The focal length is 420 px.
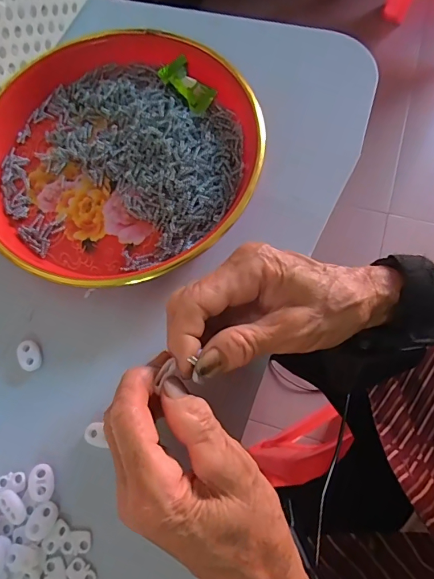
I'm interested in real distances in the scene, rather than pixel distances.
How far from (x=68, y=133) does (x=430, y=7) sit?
4.553 ft

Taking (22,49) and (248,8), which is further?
(248,8)

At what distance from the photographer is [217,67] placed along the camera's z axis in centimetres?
33.7

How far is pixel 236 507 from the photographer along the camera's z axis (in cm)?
18.4

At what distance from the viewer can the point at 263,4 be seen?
145.7cm

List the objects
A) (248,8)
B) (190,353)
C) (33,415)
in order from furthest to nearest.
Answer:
(248,8), (33,415), (190,353)

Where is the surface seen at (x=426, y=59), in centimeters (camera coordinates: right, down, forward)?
(63.3, -69.6, 133.5)

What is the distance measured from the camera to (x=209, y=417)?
20.2cm

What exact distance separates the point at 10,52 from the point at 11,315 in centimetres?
20.9

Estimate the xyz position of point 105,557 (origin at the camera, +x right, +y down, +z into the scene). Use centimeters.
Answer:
(-6.7, 16.0, 23.9)

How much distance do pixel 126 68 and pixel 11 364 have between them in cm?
26.0

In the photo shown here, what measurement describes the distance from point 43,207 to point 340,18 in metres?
1.55

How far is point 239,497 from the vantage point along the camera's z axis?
18.6 cm

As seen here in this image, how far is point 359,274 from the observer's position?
24.8 centimetres

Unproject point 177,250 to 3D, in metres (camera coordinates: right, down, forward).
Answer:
(-0.029, -0.027, 0.300)

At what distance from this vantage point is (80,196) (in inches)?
12.82

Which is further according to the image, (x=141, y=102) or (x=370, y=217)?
(x=370, y=217)

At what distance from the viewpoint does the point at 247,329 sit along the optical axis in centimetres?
22.1

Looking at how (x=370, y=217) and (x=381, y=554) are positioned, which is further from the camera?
(x=370, y=217)

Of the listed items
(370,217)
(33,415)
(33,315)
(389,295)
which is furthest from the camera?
(370,217)

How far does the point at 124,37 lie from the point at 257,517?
14.16 inches

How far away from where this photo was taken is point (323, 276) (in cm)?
23.3

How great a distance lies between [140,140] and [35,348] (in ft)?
0.58
